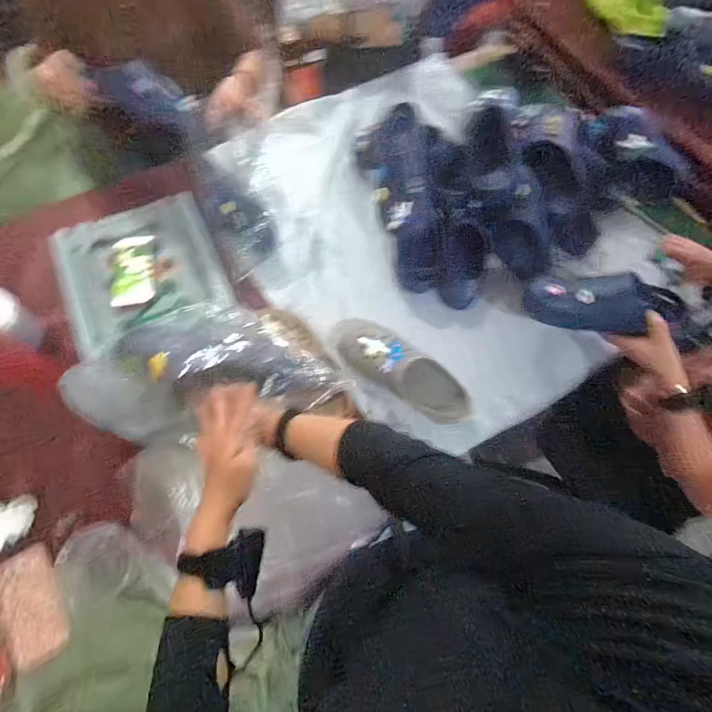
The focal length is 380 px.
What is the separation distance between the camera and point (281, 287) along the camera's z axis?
84.9 centimetres

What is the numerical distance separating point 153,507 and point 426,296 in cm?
67.5

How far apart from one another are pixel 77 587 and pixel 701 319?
152.9cm

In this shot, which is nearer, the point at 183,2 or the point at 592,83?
the point at 183,2

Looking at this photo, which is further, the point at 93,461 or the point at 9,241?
the point at 9,241

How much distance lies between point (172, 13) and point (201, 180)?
0.436m

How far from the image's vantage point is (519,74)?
1070mm

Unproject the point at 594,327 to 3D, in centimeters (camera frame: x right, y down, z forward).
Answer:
(45.2, -5.4, 72.6)

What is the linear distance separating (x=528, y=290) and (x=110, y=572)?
2.918ft

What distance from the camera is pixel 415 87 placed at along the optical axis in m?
1.046

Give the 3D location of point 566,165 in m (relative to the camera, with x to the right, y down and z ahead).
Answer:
(0.444, -0.401, 0.807)

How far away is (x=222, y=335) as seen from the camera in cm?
61.7

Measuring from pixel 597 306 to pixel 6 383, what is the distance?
41.60 inches

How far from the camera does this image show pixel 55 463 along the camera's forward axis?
2.206 ft

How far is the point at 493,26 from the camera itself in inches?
41.31

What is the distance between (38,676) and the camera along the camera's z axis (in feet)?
1.890

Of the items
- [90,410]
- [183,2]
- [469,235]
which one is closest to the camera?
[90,410]

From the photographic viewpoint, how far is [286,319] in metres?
0.757

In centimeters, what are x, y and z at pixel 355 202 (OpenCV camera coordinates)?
(-0.1, -35.3, 87.7)

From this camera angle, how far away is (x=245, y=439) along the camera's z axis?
0.448 m

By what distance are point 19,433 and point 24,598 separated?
0.873 feet

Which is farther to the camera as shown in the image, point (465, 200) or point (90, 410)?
point (465, 200)

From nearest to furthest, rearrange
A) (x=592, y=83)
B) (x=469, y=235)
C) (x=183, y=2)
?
1. (x=469, y=235)
2. (x=183, y=2)
3. (x=592, y=83)
